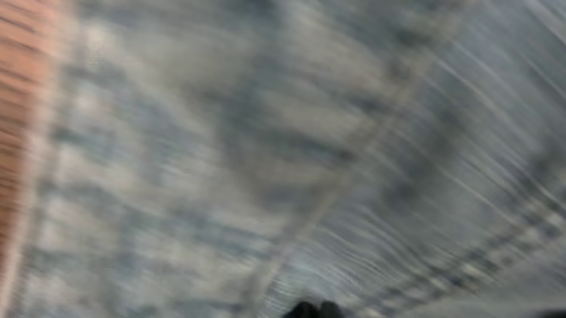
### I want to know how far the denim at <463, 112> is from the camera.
That's 108 millimetres.

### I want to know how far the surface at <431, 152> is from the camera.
That's 109 millimetres.

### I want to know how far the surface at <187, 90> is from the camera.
That's 101 millimetres.

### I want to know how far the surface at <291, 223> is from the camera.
That's 108 millimetres.

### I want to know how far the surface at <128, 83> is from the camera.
That's 99 millimetres.

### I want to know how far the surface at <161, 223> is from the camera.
That's 106 millimetres.

